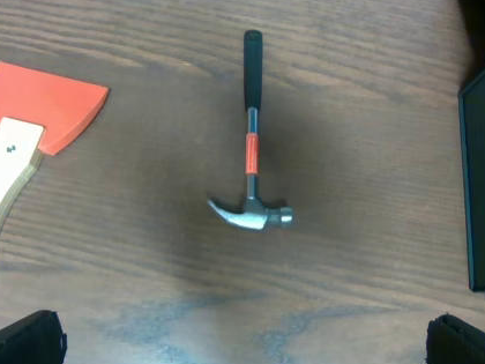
Query: Suppose a hand presses on the camera-view left side of the orange scraper and shoves it sideways; will the orange scraper go toward the gripper or away from the gripper?
Result: toward the gripper
Query: Which side of the image centre has room free of the orange scraper, right or left?
Result: right
